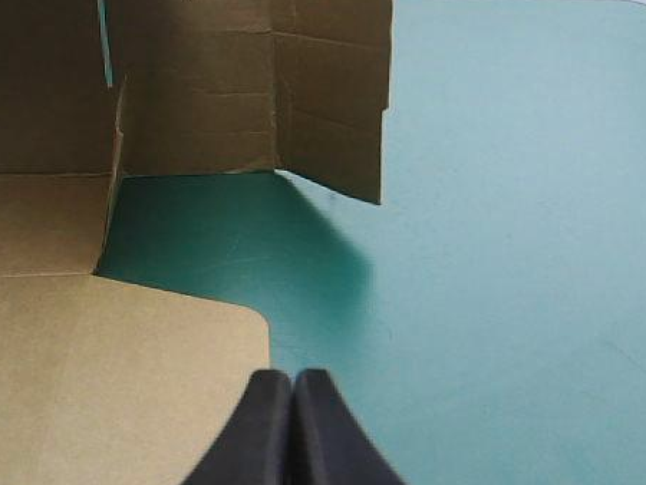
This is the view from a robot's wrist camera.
What depth does the camera see point (253, 314) at? Give it in metres.
=> ~0.37 meters
Work out whether point (359, 119) or point (145, 435) is the more distant one.
=> Point (359, 119)
Estimate depth: point (197, 26). Give it in metres.
=> ~0.40 meters
What's nearer the camera in this picture, point (210, 322) or point (303, 99)?
=> Point (210, 322)
Point (210, 322) and point (197, 26): distance? Give it in metres.
=> ~0.17 meters
Report the depth value at point (361, 313). Give it in metres.
=> ~0.37 meters
